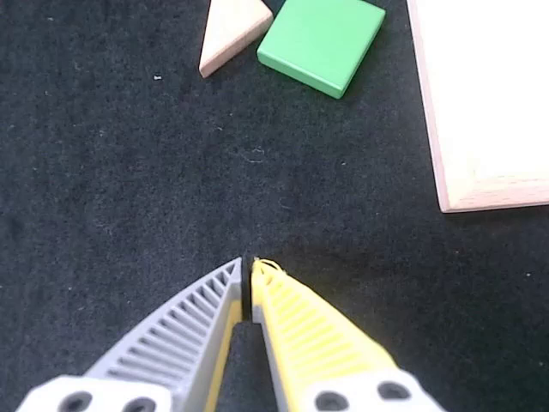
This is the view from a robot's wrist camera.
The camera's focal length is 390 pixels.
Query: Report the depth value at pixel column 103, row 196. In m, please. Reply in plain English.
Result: It's 0.150 metres away.
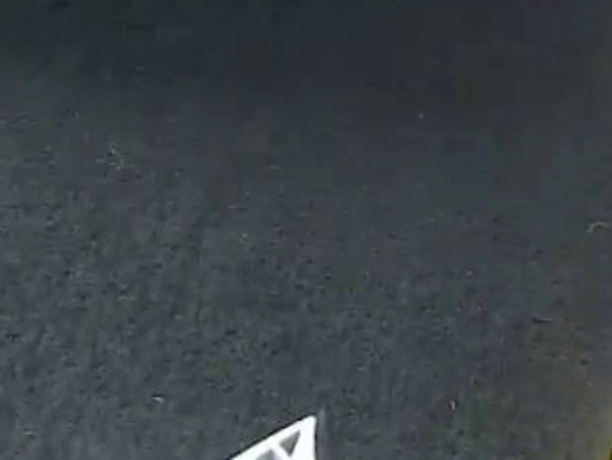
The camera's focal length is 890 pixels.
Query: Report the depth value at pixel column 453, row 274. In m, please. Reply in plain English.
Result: It's 0.246 metres away.
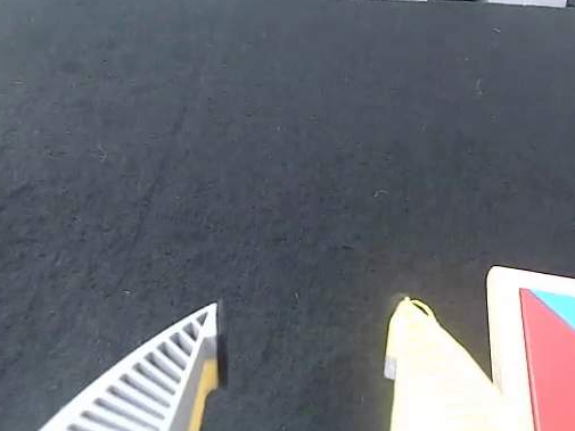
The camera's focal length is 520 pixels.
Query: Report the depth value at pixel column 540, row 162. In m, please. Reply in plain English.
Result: It's 0.277 metres away.
